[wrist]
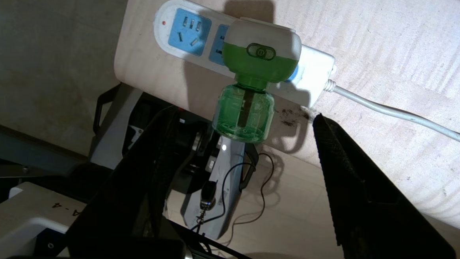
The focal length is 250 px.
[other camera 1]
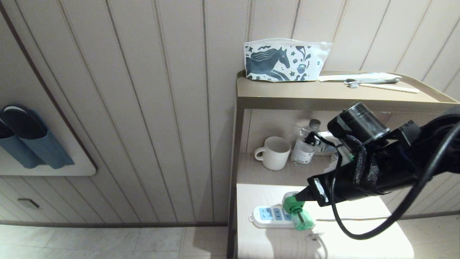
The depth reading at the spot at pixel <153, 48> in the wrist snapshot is 0.273 m.
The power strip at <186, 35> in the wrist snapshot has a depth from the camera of 0.235 m.
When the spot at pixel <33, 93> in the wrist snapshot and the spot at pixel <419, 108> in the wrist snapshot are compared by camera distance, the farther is the spot at pixel <33, 93> in the wrist snapshot.
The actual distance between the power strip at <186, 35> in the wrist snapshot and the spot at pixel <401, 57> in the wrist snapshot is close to 0.205 m.
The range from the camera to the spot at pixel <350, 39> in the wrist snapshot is 0.246 m.
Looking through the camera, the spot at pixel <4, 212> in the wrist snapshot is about 0.319 m away.
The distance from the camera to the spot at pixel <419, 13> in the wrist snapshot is 0.233 m.
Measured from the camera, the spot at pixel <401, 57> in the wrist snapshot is 0.244 m away.
